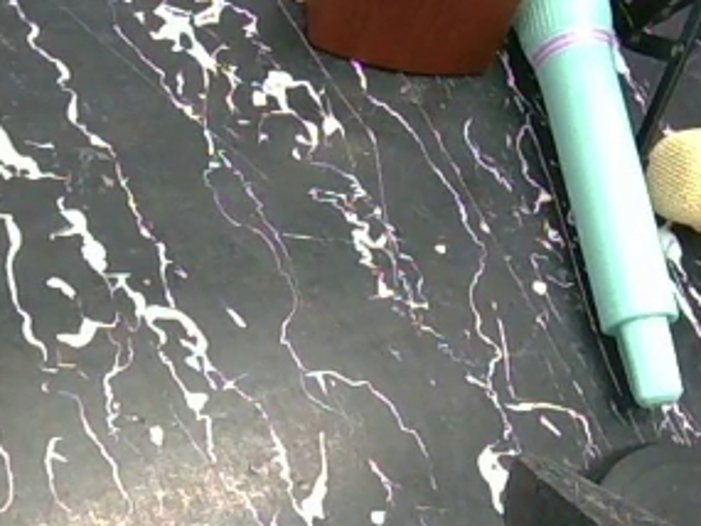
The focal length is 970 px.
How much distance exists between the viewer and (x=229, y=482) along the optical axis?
1.150ft

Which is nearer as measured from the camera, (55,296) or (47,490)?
(47,490)

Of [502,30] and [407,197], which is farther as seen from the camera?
[502,30]

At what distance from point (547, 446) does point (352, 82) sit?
0.609ft

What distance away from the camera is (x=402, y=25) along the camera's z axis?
447mm

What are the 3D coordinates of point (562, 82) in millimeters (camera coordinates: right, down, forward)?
(95, -82, 466)

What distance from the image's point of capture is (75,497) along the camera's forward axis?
1.073 ft

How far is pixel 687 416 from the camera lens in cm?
44.2

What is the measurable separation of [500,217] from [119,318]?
0.184 metres

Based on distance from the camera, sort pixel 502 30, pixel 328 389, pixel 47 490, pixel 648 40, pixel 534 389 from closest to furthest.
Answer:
pixel 47 490 < pixel 328 389 < pixel 534 389 < pixel 502 30 < pixel 648 40

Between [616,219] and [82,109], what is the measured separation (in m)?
0.234

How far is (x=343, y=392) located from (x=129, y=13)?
0.193 metres

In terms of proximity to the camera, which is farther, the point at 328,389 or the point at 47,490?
the point at 328,389

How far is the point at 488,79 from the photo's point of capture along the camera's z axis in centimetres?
48.9

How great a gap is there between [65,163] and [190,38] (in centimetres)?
8.9

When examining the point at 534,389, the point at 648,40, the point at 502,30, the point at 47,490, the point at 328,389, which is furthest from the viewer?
the point at 648,40

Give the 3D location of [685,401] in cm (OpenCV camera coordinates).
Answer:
(14.8, 6.3, 44.5)

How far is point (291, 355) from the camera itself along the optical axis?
0.384 meters

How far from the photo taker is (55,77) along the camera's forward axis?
0.402 metres

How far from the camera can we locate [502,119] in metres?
0.481

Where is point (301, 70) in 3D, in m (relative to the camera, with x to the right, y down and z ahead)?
(-0.024, -0.087, 0.450)

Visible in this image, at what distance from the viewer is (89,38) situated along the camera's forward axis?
1.366ft

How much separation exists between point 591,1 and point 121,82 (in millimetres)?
223
